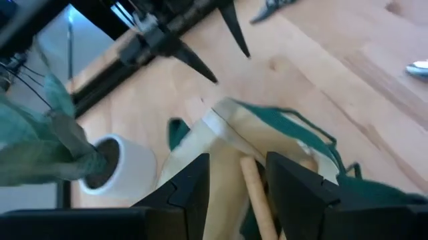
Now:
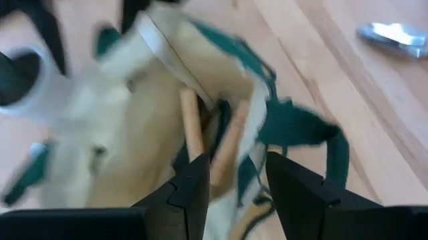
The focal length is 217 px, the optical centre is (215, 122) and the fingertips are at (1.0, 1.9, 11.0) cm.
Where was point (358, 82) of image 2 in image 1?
[424, 120]
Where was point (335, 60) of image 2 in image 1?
[390, 102]
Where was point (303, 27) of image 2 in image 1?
[345, 76]
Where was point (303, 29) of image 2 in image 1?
[346, 78]
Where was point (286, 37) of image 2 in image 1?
[330, 87]
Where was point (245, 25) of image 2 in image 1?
[286, 83]
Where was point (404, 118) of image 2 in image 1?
out of view
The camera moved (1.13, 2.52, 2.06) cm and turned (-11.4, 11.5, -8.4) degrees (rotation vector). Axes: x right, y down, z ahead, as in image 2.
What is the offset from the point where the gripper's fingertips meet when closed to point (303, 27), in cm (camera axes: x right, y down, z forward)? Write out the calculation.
Match in image 1: (345, 76)
Lens distortion: small
Without the rotation = (345, 76) rotated by (11.4, -11.5, 8.4) degrees = (304, 51)
Disparity in y = 51 - 27 = 24 px
Pixels from centre = 51 - 122 = -71 px
Depth = (focal length * move down - pixels from centre * move ahead) / disparity = (217 * 2.52 - (-71) * 2.06) / 24 = (546.84 - (-146.26)) / 24 = 693.1 / 24 = 28.9 cm
Right of the camera ~ 11.9 cm
Down from the camera ~ -12.7 cm
From the fingertips = (right, down, depth) - fingertips = (11.9, -12.7, 28.9) - (1.0, 1.9, 11.0) = (10.9, -14.6, 17.9) cm
Between the fingers? no
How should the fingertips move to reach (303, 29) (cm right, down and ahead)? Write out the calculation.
Match in image 1: (346, 78)
Lens distortion: small
Without the rotation = (346, 78) rotated by (11.4, -11.5, 8.4) degrees = (305, 54)
Disparity in y = 54 - 29 = 25 px
Pixels from centre = 54 - 122 = -68 px
Depth = (focal length * move down - pixels from centre * move ahead) / disparity = (217 * 2.52 - (-68) * 2.06) / 25 = (546.84 - (-140.08)) / 25 = 686.92 / 25 = 27.5 cm
Right of the camera ~ 11.3 cm
Down from the camera ~ -11.9 cm
From the fingertips = (right, down, depth) - fingertips = (11.3, -11.9, 27.5) - (1.0, 1.9, 11.0) = (10.3, -13.8, 16.5) cm
Between the fingers? no
